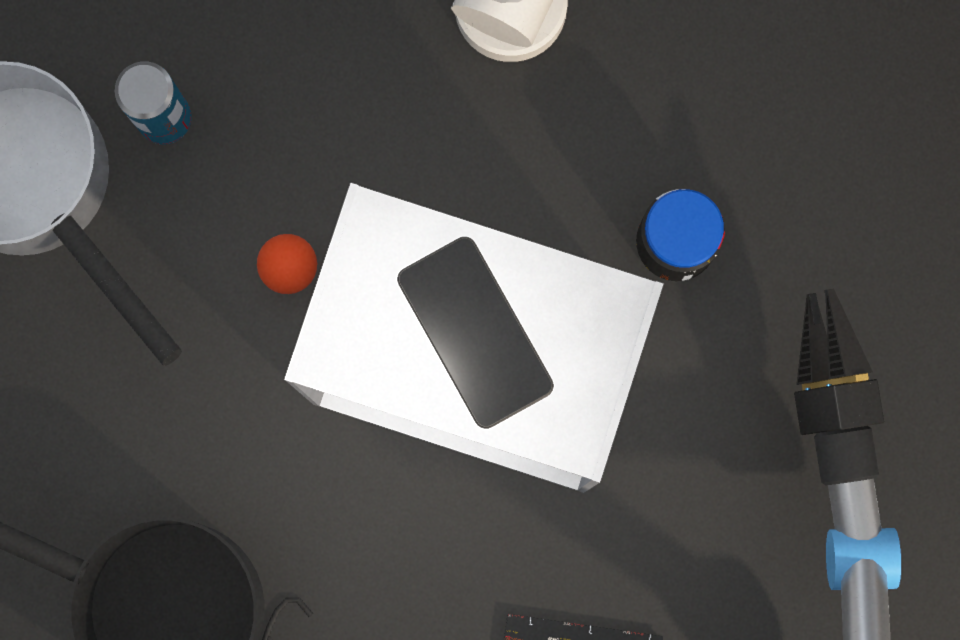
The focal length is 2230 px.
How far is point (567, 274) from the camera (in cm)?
182.3
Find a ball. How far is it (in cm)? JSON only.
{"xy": [287, 264], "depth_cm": 207.5}
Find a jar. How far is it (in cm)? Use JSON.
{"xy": [680, 235], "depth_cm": 203.6}
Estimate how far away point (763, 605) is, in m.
2.097
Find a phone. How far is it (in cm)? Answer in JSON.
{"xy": [475, 332], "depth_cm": 181.0}
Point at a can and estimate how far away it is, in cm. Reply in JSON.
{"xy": [153, 102], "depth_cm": 201.2}
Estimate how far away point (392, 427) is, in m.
2.109
